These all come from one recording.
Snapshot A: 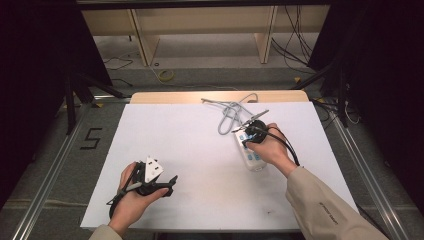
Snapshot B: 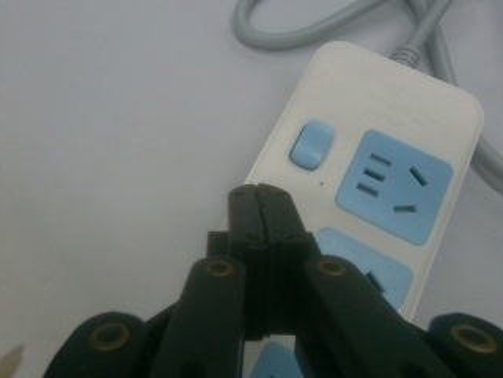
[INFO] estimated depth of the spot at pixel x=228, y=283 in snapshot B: 0.07m
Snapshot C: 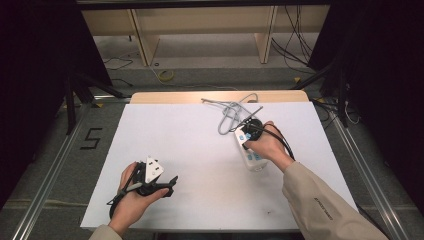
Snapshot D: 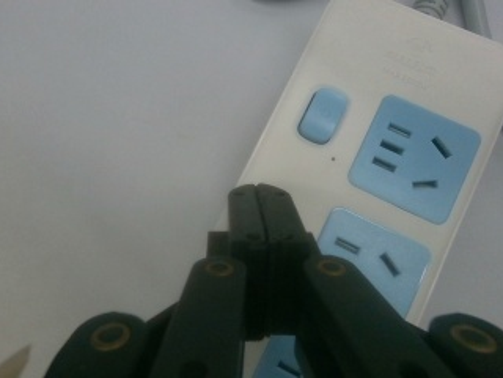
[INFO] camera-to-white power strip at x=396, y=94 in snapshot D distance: 0.12m
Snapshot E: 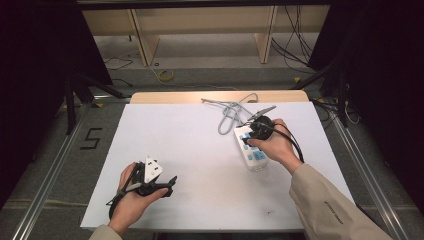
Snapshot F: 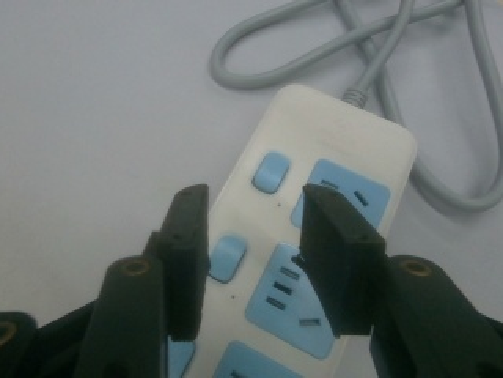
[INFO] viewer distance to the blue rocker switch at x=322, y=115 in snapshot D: 0.12m
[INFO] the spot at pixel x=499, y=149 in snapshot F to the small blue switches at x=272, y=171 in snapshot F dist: 0.12m
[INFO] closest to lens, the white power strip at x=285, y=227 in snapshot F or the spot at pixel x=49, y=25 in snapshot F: The white power strip at x=285, y=227 in snapshot F
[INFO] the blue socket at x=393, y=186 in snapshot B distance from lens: 0.13m
